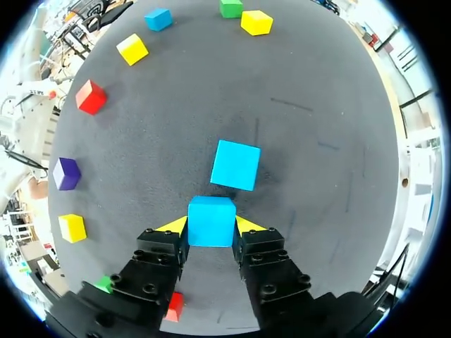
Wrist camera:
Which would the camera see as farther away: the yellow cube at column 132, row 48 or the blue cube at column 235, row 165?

The yellow cube

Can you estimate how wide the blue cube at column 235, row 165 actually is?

1.2 inches

